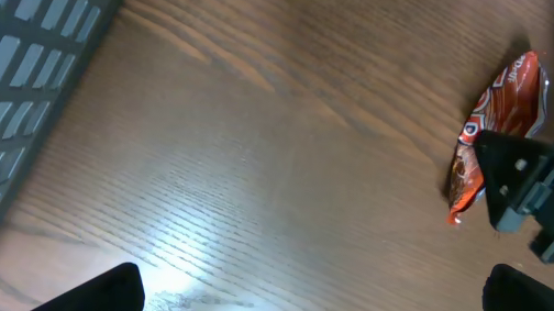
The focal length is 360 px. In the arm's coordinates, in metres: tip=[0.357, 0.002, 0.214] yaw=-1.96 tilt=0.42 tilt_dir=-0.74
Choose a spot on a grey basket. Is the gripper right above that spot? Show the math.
Grey basket: pixel (37, 3)
Spot straight below the gripper: (273, 179)
Offset right in the picture ≈ -0.125 m
Offset up in the picture ≈ 0.105 m
Picture right, in the arm's axes = (cos(yaw), sin(yaw)) = (cos(-1.96), sin(-1.96)) = (-0.379, -0.925)
Picture up, in the arm's axes = (-sin(yaw), cos(yaw)) = (0.925, -0.379)
Move = offset right · picture right + offset up · picture up = -0.125 · (-0.379, -0.925) + 0.105 · (0.925, -0.379) = (0.145, 0.076) m
New position = tip + move = (0.357, 0.002) + (0.145, 0.076) = (0.502, 0.078) m
Distance to move = √(0.145² + 0.076²) = 0.164 m
Lined up (within 0.02 m)? 0.164 ≥ 0.02, so no
